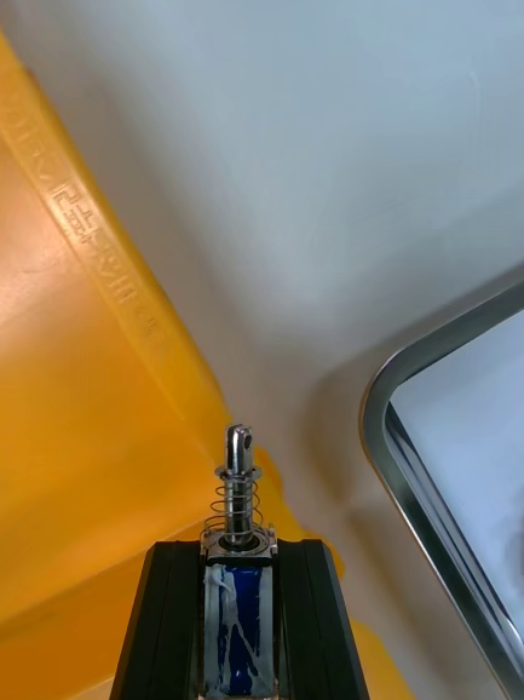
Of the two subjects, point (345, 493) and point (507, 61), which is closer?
point (507, 61)

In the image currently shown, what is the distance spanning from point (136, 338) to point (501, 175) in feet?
0.588

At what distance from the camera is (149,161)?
0.203m

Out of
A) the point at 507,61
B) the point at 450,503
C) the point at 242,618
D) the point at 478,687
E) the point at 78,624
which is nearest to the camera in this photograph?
the point at 242,618

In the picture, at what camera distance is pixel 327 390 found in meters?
0.238

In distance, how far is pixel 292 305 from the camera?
0.225 metres

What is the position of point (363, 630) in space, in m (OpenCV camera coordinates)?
(0.040, 0.112, 0.195)

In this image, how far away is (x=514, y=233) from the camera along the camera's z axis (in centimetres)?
22.4

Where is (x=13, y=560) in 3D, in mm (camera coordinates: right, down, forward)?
(-131, 111, 248)

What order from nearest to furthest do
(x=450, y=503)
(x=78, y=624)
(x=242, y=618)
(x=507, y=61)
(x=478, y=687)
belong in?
(x=242, y=618) → (x=507, y=61) → (x=78, y=624) → (x=450, y=503) → (x=478, y=687)

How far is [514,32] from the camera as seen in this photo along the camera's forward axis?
0.201m

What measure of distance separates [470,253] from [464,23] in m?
0.098

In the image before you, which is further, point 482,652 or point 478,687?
point 478,687

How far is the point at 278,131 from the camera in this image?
20.4 centimetres

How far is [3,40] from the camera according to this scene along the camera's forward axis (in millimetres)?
131

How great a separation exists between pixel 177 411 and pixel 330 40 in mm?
166

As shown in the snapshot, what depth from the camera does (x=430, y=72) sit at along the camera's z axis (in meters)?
0.203

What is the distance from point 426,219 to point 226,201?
92 mm

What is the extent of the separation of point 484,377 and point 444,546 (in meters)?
0.084

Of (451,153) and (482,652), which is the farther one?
(482,652)

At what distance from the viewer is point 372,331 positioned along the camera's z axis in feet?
0.759

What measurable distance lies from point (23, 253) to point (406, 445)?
20.3cm

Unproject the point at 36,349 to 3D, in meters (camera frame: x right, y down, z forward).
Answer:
(-0.106, 0.000, 0.220)
